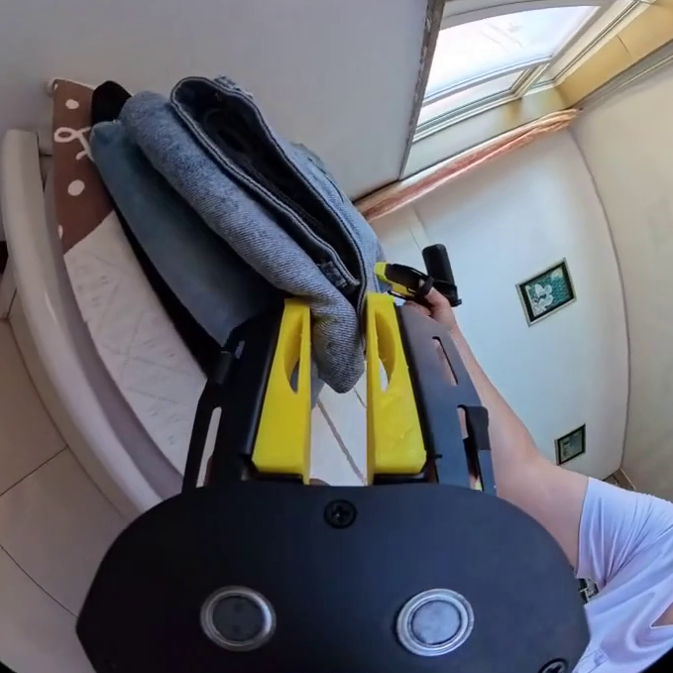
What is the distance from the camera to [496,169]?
252.1 cm

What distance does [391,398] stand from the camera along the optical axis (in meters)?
0.081

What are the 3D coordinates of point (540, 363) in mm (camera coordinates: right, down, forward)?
(2746, 432, 3200)

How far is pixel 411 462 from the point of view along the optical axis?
6.7cm

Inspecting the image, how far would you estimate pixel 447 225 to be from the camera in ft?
9.465

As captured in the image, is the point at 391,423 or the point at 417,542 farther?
the point at 391,423

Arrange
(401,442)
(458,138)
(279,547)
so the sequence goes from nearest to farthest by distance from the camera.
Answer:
(279,547) < (401,442) < (458,138)

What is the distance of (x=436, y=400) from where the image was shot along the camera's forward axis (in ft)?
0.260

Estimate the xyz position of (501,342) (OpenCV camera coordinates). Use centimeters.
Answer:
(209.3, 12.0, 322.1)

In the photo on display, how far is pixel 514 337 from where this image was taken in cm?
316.2

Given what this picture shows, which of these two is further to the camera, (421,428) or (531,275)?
(531,275)

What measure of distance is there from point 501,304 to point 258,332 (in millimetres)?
3615

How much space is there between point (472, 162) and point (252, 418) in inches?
127.40

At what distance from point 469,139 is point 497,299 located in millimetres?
1879

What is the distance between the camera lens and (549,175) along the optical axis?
93.79 inches

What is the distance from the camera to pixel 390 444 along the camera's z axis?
70 mm

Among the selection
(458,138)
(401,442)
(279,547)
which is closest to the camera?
(279,547)

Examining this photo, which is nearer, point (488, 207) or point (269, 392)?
point (269, 392)

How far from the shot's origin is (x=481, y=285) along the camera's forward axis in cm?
303.9

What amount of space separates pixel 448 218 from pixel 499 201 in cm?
65.9

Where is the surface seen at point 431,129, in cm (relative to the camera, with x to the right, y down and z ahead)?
(101.8, -210.0, 227.7)

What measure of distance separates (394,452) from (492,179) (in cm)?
354.8

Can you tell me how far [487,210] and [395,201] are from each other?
1132 mm
